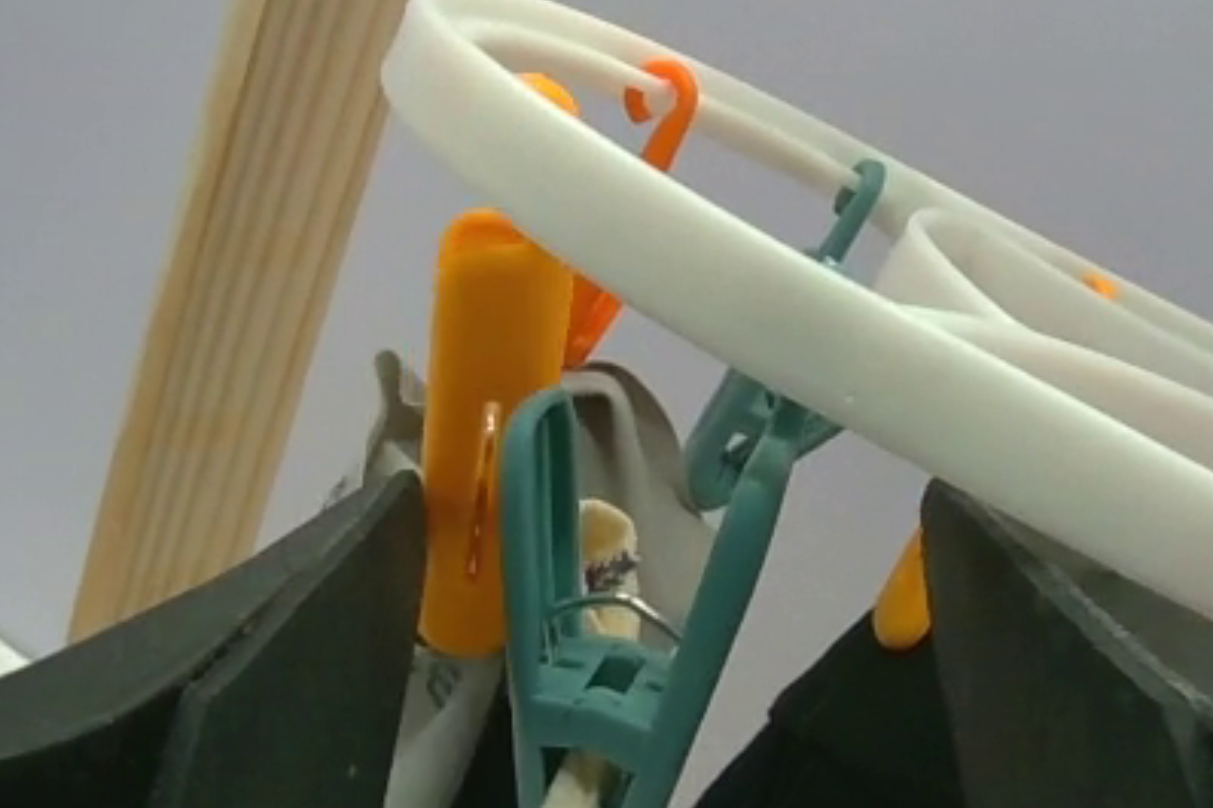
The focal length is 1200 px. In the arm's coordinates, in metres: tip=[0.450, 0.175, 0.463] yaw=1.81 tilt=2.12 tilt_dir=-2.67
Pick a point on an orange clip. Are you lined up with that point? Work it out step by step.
Orange clip: at (498, 324)
Spot straight below the gripper: (625, 616)
Offset right in the image ≈ -0.027 m
Offset up in the image ≈ -0.001 m
Image right, in the arm's axes = (cos(yaw), sin(yaw)) = (cos(1.81), sin(1.81)) = (-0.237, 0.972)
Image up, in the arm's axes = (-sin(yaw), cos(yaw)) = (-0.972, -0.237)
Move = offset right * image right + offset up * image up = -0.027 * (-0.237, 0.972) + (-0.001) * (-0.972, -0.237) = (0.007, -0.026) m
New position = tip + move = (0.450, 0.175) + (0.007, -0.026) = (0.457, 0.149) m
Distance to move = sqrt(0.007^2 + (-0.026)^2) = 0.027 m
Lined up (within 0.02 m)? 0.027 >= 0.02, so no
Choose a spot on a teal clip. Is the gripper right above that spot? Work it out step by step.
Teal clip: at (601, 693)
Spot straight below the gripper: (625, 616)
Offset right in the image ≈ 0.000 m
Offset up in the image ≈ -0.013 m
Image right, in the arm's axes = (cos(yaw), sin(yaw)) = (cos(1.81), sin(1.81)) = (-0.237, 0.972)
Image up, in the arm's axes = (-sin(yaw), cos(yaw)) = (-0.972, -0.237)
Move = offset right * image right + offset up * image up = 0.000 * (-0.237, 0.972) + (-0.013) * (-0.972, -0.237) = (0.013, 0.003) m
New position = tip + move = (0.450, 0.175) + (0.013, 0.003) = (0.463, 0.178) m
Distance to move = sqrt(0.013^2 + 0.003^2) = 0.013 m
Lined up (within 0.02 m)? 0.013 < 0.02, so yes
